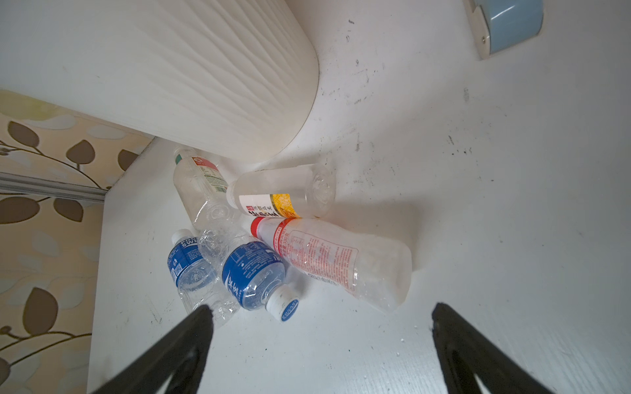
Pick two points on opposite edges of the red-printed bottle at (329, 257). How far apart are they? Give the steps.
Actual size ≈ 4.9 cm
Opposite edges: (319, 279), (344, 229)
Size in the image = √((344 − 319)² + (279 − 229)²) = 56 px
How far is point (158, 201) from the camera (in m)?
0.518
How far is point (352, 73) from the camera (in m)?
0.294
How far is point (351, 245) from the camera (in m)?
0.188
